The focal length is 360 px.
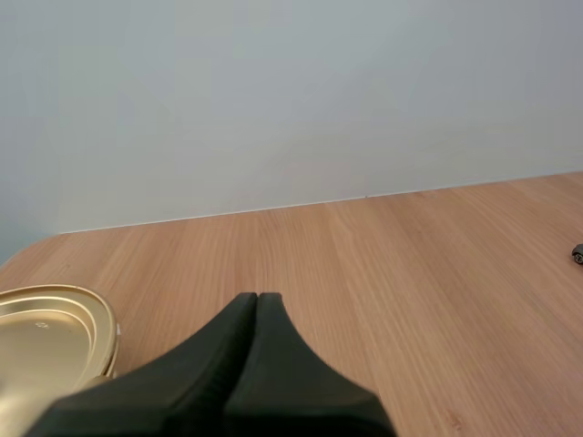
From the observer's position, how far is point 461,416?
225mm

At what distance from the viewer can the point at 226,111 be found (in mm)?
432

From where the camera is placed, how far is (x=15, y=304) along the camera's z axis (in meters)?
0.25

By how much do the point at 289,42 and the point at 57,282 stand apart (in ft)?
1.24

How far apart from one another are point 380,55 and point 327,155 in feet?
0.44

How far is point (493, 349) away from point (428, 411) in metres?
0.08

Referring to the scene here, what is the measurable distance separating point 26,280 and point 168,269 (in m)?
0.17

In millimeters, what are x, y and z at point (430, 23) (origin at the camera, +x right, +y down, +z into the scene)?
(152, -223, 402)

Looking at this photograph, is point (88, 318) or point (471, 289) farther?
point (471, 289)

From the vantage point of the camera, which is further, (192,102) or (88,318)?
(192,102)

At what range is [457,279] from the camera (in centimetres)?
33.7

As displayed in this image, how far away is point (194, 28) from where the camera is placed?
1.258ft

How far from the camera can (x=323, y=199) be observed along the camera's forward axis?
0.50 m

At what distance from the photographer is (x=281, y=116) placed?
0.44 metres

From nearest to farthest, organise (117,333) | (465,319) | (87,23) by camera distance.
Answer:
(117,333)
(465,319)
(87,23)

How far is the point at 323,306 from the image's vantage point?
0.33 metres

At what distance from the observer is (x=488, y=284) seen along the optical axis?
32.8 cm

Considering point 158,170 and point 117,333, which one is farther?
point 158,170

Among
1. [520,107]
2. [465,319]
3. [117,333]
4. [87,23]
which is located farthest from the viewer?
[520,107]

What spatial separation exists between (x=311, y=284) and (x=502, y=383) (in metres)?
0.17

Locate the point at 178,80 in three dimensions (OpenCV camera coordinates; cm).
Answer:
(-13.8, -15.9, 40.9)

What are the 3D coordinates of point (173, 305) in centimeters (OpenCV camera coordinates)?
(-12.1, 8.6, 34.4)

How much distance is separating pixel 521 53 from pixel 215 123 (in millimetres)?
384
